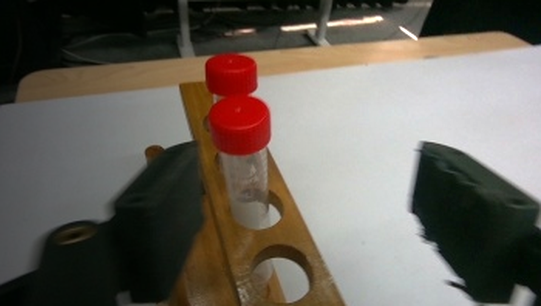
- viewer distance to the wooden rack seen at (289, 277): 209 millimetres
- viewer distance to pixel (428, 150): 88 millimetres
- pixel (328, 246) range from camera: 229 millimetres
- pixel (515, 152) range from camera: 328 millimetres
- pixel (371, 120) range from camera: 344 millimetres
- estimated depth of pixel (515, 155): 324 millimetres
